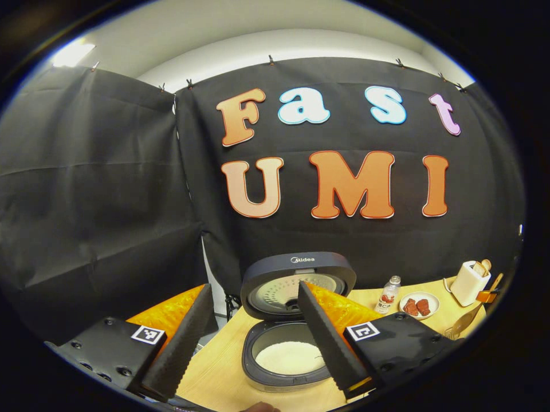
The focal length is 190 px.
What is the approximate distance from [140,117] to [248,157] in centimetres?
64.7

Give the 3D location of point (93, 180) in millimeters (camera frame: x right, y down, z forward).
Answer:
(-643, -109, 409)

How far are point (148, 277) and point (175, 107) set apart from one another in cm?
117.8

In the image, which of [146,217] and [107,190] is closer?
[107,190]

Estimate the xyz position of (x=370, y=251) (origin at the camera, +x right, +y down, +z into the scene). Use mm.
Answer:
(436, 227, 726)

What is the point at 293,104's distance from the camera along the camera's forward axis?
734 millimetres

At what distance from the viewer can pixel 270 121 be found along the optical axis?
0.795 metres

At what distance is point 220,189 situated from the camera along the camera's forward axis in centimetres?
103.1

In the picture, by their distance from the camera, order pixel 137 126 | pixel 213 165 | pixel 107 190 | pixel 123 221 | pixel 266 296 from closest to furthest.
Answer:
1. pixel 266 296
2. pixel 107 190
3. pixel 123 221
4. pixel 137 126
5. pixel 213 165

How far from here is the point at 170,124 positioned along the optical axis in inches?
35.44

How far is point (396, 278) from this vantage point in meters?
0.507

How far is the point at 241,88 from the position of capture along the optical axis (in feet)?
2.631

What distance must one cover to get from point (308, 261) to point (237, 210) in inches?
28.91

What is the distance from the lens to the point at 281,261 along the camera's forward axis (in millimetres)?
284

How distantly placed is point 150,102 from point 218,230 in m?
1.001

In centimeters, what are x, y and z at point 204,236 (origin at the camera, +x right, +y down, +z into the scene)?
(-43.9, 21.8, 108.2)

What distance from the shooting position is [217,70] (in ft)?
2.780

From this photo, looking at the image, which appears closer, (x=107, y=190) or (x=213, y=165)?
(x=107, y=190)

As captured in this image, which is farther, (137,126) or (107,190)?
(137,126)

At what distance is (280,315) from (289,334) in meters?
0.083

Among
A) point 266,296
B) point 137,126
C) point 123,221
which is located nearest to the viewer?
point 266,296

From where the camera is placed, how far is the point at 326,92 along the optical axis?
667 mm

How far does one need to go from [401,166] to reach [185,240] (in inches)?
45.31
